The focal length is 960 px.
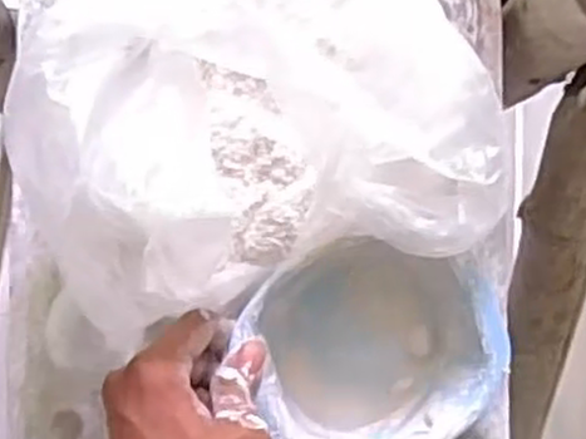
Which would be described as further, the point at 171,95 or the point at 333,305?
the point at 333,305

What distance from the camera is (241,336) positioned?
50.2 centimetres

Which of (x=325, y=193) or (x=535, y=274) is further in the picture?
(x=535, y=274)

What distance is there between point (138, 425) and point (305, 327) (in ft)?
0.458

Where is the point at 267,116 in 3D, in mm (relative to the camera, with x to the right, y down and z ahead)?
(-14, -57, 531)

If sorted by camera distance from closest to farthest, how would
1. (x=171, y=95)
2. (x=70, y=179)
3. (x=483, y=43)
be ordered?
1. (x=70, y=179)
2. (x=171, y=95)
3. (x=483, y=43)

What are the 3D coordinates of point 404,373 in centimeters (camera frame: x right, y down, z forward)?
(6.5, 9.0, 56.2)

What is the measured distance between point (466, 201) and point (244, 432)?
0.157 metres

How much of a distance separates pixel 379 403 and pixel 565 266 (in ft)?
0.745

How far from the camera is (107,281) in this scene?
43.0 centimetres

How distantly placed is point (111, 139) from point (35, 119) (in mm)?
34

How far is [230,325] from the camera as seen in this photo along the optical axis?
0.501 m

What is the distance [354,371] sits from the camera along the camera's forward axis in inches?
22.03

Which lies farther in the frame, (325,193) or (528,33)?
(528,33)

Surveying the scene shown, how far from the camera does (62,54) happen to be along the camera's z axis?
416 mm

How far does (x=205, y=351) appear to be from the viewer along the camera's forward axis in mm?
495

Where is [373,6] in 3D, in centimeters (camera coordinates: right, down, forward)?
(4.4, -11.7, 53.5)

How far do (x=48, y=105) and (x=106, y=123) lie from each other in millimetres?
27

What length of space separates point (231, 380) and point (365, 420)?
4.18 inches

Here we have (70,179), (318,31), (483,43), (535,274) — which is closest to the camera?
(70,179)

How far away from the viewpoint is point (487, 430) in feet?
1.867

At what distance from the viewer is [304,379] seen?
1.803 ft

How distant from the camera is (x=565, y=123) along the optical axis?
66.5 centimetres
